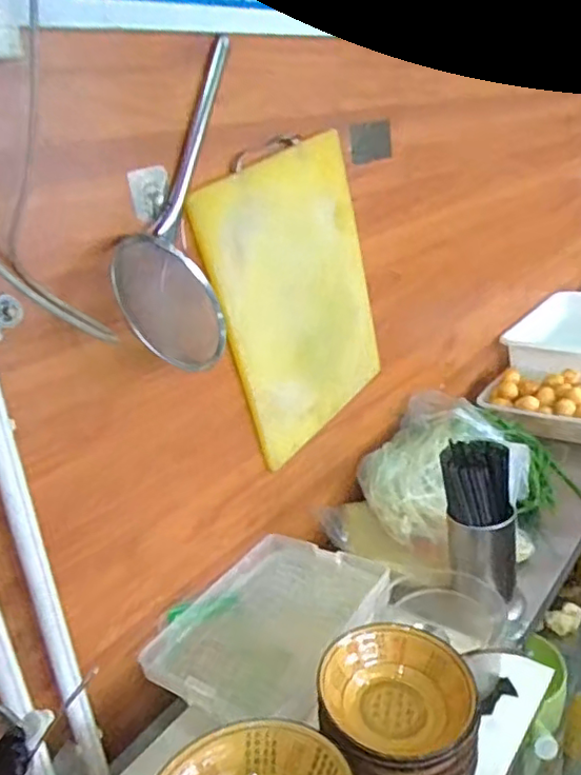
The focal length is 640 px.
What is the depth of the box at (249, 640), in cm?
89.8
